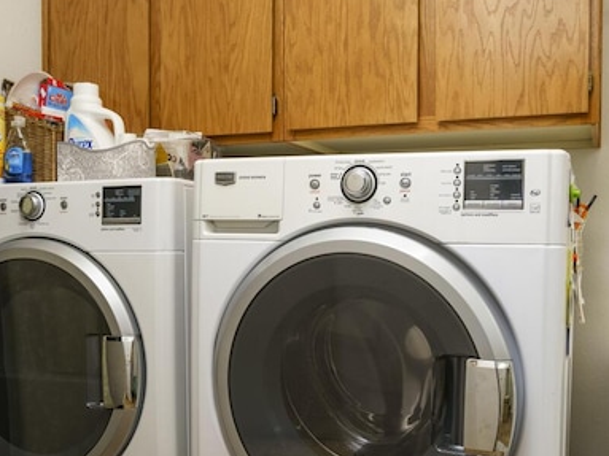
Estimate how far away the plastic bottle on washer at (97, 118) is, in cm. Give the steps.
Edge pixels: (95, 83), (95, 149)
Real span ~ 17.5 cm
Apparent span = 149 - 83 = 66 px
Focal length ~ 710 px
Depth = focal length * real span / apparent span = 710 * 17.5 / 66 = 188.3 cm
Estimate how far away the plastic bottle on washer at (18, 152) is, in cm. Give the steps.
Edge pixels: (17, 112), (17, 183)
Real span ~ 17.9 cm
Apparent span = 183 - 112 = 71 px
Depth = focal length * real span / apparent span = 710 * 17.9 / 71 = 179.0 cm
